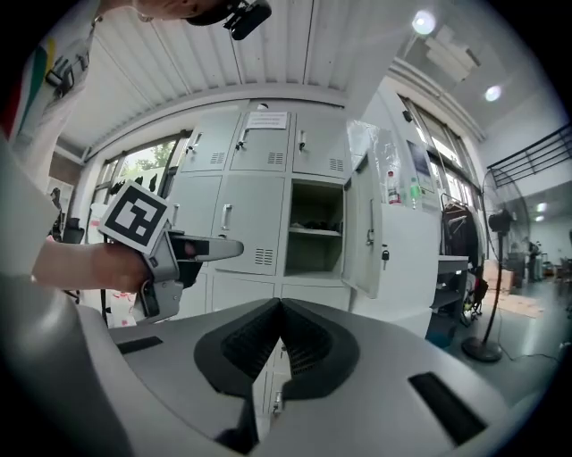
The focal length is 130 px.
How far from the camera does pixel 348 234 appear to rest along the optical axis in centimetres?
51.3

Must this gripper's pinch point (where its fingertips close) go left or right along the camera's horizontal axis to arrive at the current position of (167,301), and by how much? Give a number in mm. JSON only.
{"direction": "left", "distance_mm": 135}

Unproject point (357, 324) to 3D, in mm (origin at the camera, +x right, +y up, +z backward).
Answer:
(43, -53, -63)

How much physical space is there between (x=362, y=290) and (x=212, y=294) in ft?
1.817

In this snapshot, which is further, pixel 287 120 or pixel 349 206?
pixel 287 120

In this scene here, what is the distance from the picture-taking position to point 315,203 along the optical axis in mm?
855

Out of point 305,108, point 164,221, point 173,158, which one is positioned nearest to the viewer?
point 164,221

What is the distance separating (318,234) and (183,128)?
2.307 metres

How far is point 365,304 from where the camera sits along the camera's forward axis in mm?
455

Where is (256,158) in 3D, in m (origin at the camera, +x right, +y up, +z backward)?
(-0.122, 0.350, -0.575)

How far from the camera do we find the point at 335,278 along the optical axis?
1.735 ft

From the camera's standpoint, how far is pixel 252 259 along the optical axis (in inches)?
20.43

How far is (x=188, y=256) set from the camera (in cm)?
14.9

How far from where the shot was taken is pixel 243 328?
64mm

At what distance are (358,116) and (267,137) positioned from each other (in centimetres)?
139.9

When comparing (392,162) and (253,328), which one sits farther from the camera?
(392,162)

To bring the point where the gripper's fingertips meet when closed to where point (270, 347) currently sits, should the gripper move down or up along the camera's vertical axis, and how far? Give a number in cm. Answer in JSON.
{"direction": "down", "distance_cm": 3.9}

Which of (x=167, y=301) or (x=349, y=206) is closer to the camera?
(x=167, y=301)

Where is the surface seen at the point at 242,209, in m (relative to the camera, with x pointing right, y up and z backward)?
(-0.165, 0.100, -0.544)

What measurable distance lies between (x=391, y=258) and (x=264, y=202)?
1.906 ft

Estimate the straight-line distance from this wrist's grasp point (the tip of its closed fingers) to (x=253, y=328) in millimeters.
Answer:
37

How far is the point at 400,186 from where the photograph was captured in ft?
2.111

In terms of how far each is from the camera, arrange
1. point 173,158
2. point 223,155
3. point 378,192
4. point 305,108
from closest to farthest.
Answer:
1. point 378,192
2. point 223,155
3. point 305,108
4. point 173,158

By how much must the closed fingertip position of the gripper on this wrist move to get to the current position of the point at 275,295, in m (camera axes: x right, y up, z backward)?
(-0.018, -0.194, -0.395)

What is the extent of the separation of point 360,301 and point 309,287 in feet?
0.724

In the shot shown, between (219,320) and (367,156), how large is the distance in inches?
19.27

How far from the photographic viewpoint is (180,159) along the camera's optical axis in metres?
1.428
